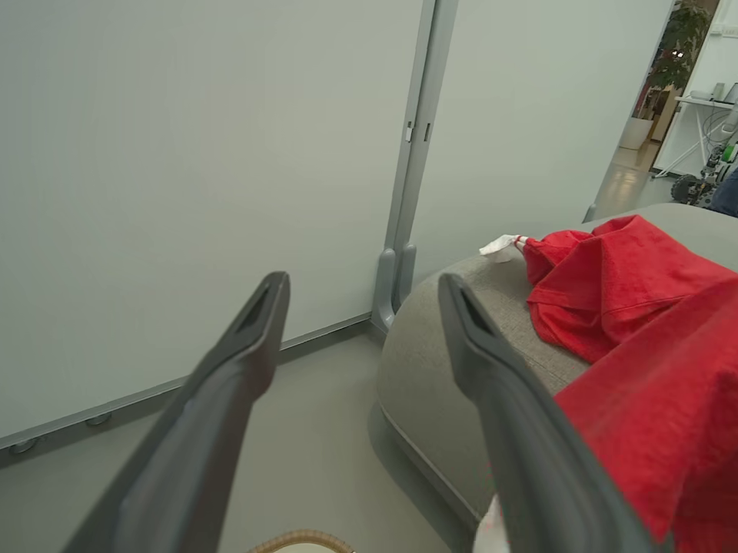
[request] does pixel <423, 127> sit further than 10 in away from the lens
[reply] Yes.
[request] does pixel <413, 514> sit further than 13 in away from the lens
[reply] Yes.
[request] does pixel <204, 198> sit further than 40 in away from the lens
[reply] No.
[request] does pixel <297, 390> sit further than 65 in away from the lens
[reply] No.
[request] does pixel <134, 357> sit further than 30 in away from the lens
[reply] No.
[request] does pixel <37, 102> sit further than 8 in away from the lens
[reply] Yes.
